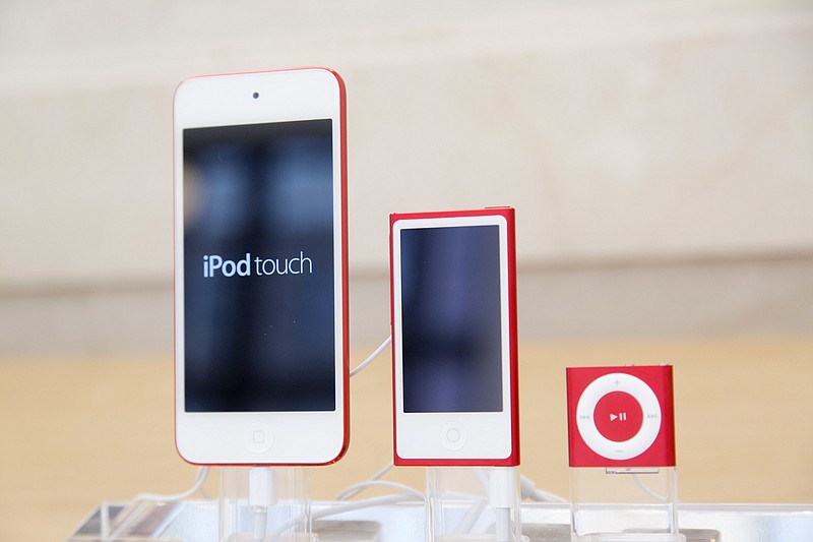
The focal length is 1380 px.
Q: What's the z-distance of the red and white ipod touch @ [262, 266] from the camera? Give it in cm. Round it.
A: Roughly 43 cm from the viewpoint.
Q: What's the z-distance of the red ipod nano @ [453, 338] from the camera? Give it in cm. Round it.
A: Roughly 41 cm from the viewpoint.
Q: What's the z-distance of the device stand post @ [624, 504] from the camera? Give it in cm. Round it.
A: Roughly 41 cm from the viewpoint.
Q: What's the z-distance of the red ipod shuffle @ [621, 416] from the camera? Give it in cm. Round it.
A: Roughly 40 cm from the viewpoint.
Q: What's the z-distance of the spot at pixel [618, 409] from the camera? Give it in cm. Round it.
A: Roughly 40 cm from the viewpoint.
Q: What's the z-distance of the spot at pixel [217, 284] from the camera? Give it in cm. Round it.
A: Roughly 43 cm from the viewpoint.
